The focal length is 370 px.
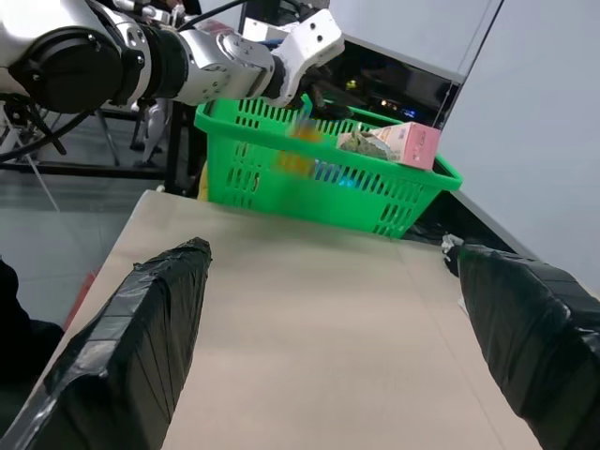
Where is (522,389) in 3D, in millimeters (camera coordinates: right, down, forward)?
(45, 32, 73)

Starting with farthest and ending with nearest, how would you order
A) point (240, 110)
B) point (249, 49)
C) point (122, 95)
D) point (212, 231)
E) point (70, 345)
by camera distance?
point (240, 110) > point (212, 231) > point (249, 49) > point (122, 95) > point (70, 345)

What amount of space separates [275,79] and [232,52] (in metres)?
0.069

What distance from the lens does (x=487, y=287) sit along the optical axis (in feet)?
0.285

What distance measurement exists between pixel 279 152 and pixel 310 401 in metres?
0.329

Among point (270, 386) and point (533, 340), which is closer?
point (533, 340)

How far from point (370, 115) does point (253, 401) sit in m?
0.601

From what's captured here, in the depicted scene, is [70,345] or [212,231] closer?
[70,345]

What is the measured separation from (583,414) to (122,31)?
12.66 inches

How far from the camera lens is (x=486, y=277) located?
0.088m

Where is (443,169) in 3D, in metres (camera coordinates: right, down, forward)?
(0.230, -0.091, 0.573)

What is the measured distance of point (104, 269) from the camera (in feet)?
1.262

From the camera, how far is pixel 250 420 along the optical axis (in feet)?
0.926

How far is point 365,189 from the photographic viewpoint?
0.559 meters

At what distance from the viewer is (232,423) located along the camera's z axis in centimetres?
27.6

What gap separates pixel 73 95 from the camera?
0.824 ft

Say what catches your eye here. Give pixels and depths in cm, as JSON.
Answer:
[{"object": "orange bottle", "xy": [296, 163], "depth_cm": 52.9}]

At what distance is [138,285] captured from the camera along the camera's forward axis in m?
0.069
